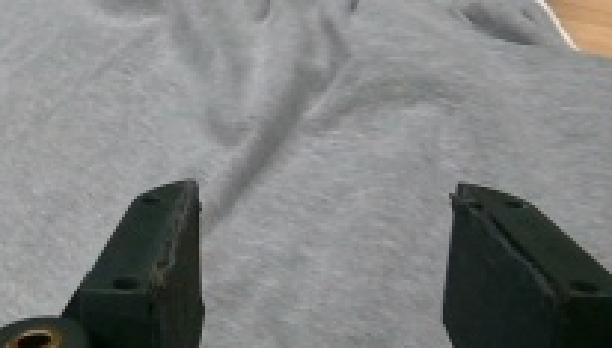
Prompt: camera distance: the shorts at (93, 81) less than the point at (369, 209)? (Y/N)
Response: N

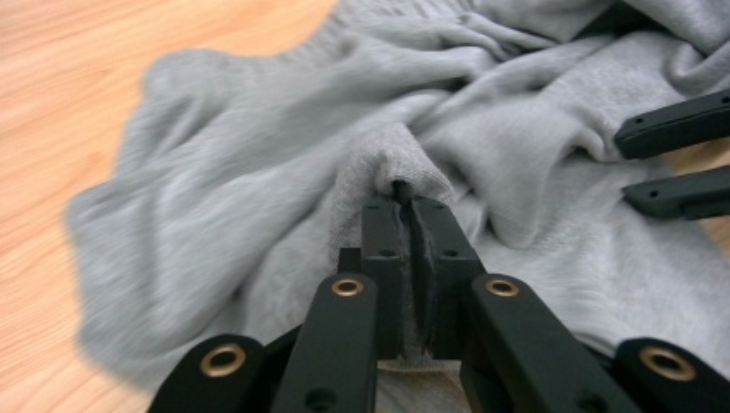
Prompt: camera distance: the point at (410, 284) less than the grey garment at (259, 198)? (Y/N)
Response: Y

